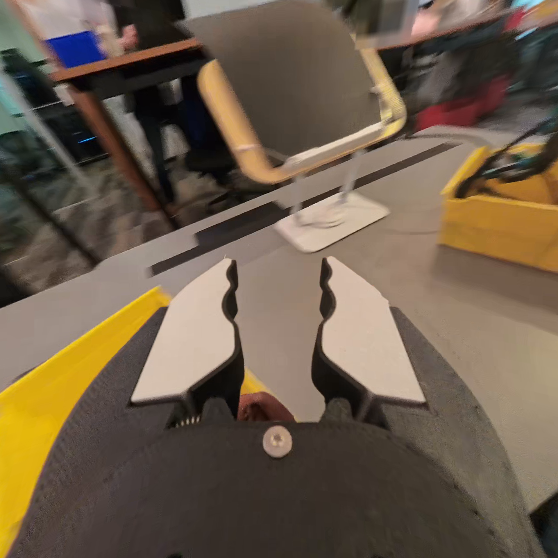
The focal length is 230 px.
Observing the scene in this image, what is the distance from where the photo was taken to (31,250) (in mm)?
2563

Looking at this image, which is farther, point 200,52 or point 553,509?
point 200,52

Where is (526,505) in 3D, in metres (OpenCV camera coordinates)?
(0.208, 0.191, 0.197)

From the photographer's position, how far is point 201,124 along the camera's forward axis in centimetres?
188.2

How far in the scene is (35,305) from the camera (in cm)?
57.7

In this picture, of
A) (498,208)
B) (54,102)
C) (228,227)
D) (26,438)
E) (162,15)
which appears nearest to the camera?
(26,438)

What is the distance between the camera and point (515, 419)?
0.780 ft

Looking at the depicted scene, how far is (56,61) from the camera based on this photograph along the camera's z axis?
1.673 m

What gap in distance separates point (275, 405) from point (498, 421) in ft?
0.750

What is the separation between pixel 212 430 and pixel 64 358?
0.358 metres

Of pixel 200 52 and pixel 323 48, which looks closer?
pixel 323 48

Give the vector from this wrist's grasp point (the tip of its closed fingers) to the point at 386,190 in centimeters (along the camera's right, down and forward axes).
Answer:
(27.8, -22.0, 46.5)

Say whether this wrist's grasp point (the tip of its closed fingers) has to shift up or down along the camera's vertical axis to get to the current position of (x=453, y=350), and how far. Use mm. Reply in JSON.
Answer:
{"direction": "down", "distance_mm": 100}

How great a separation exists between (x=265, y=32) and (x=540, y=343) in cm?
65.1

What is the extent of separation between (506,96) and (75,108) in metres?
7.260

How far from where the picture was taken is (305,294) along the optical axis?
41.3cm

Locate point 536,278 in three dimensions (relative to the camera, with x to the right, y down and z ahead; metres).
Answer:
(0.376, 0.000, 0.342)

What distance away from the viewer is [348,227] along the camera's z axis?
0.520 m

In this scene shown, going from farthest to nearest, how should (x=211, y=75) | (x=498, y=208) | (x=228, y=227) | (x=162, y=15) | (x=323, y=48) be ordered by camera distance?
(x=162, y=15), (x=228, y=227), (x=323, y=48), (x=211, y=75), (x=498, y=208)

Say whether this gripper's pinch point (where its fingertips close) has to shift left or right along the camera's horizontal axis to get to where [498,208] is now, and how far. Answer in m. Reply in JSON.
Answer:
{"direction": "right", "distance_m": 0.310}

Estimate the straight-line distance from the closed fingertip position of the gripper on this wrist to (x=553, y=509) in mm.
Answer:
350

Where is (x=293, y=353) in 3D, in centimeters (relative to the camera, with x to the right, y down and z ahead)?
(2.0, 10.8, 34.0)

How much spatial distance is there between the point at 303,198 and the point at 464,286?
1.470ft

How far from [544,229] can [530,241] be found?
24 mm

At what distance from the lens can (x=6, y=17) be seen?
3.891 m

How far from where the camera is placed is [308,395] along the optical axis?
0.295m

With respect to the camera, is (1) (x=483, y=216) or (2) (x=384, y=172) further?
(2) (x=384, y=172)
